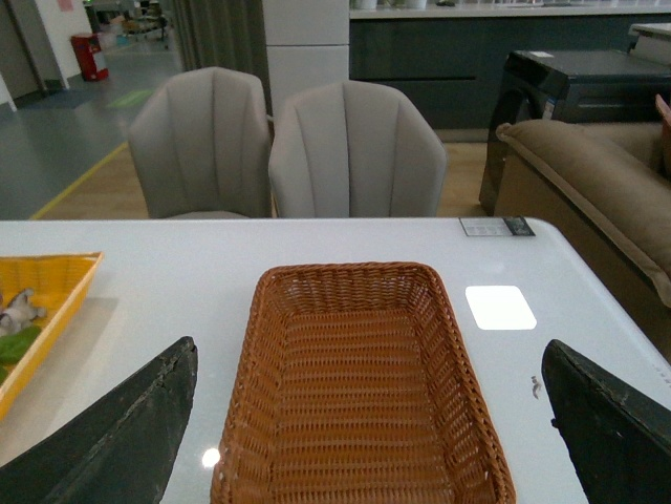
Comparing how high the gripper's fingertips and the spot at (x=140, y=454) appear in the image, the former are higher.
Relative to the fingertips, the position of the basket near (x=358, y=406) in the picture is lower.
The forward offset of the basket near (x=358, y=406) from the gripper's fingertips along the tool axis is 23.8 cm.
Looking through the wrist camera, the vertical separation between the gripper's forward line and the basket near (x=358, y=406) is 30.3 cm down.
